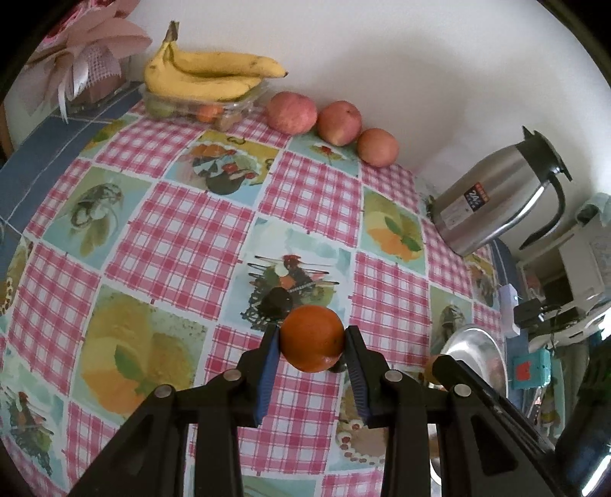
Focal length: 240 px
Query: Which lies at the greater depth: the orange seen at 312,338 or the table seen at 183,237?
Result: The table
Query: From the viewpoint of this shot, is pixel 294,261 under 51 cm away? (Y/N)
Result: Y
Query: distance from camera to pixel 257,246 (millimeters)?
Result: 228 mm
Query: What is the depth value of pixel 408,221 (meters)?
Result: 0.334 m
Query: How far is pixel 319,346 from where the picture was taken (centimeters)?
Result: 10.6 cm
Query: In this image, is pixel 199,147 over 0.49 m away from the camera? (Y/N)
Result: N
